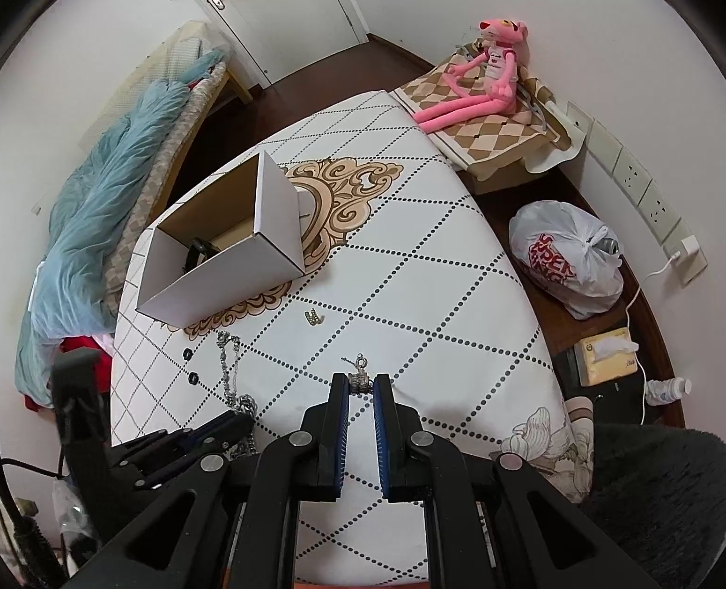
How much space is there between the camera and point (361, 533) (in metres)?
0.152

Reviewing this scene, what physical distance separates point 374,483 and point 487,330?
131mm

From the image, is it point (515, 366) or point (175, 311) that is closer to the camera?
point (515, 366)

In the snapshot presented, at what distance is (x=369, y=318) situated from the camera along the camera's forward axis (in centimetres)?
21.9

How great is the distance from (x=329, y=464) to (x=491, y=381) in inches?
5.42

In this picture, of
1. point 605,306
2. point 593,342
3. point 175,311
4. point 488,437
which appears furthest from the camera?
point 605,306

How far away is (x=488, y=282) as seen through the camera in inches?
7.74

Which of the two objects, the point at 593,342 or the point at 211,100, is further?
the point at 211,100

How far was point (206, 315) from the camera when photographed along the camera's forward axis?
0.279 meters

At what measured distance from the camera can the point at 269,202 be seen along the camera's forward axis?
0.746 feet

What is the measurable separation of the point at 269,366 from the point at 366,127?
303mm

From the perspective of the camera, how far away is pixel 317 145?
0.343 m

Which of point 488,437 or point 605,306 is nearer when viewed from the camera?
point 488,437

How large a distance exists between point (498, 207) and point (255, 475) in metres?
0.751

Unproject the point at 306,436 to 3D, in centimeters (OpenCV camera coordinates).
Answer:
(-1.7, 4.2, 7.7)

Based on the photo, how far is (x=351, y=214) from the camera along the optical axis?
269 millimetres

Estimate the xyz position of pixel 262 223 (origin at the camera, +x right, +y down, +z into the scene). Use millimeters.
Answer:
(-75, -54, 202)

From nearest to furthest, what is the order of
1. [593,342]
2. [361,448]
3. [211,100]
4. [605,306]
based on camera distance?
[361,448]
[593,342]
[605,306]
[211,100]

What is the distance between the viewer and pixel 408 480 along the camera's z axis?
0.212 feet

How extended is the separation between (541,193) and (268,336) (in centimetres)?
72.8

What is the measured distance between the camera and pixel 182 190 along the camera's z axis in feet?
4.833

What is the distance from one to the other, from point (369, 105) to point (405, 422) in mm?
405

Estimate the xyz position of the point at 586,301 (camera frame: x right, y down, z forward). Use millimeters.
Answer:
(461, 9, 467)
